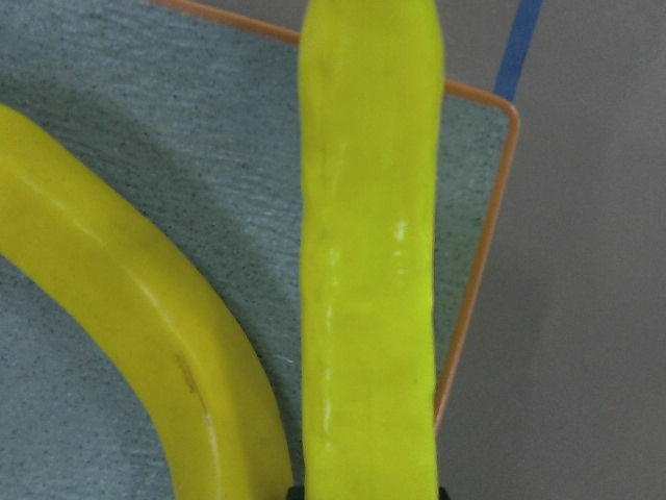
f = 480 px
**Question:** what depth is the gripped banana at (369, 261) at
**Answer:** 11.9 centimetres.

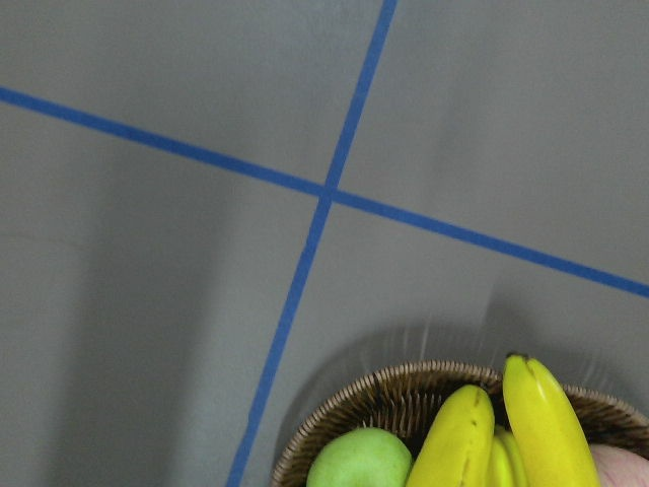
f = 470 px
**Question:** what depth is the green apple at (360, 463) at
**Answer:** 30.1 centimetres.

